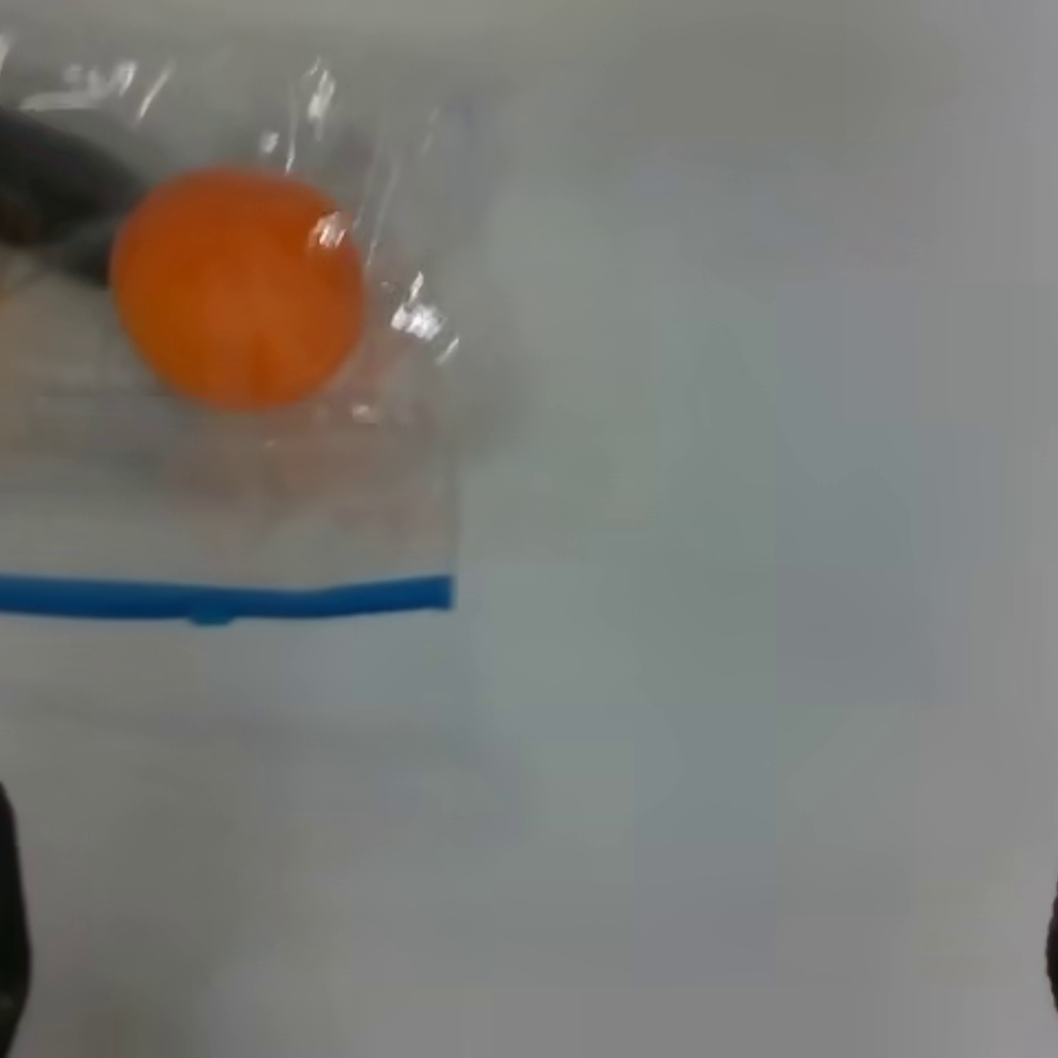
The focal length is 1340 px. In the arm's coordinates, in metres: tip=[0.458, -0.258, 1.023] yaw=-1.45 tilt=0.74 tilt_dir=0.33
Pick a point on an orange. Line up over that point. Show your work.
Orange: at (236, 289)
Where the gripper would land: (660, 945)
Offset right in the image ≈ -0.116 m
Offset up in the image ≈ 0.189 m
Image right, in the arm's axes = (cos(yaw), sin(yaw)) = (cos(-1.45), sin(-1.45)) = (0.121, -0.993)
Image up, in the arm's axes = (-sin(yaw), cos(yaw)) = (0.993, 0.121)
Move = offset right × image right + offset up × image up = -0.116 × (0.121, -0.993) + 0.189 × (0.993, 0.121) = (0.174, 0.138) m
Goal = tip + move = (0.458, -0.258) + (0.174, 0.138) = (0.632, -0.120) m
Distance to move = √(0.174² + 0.138²) = 0.222 m
Lined up already (within 0.02 m)? 0.222 ≥ 0.02, so no
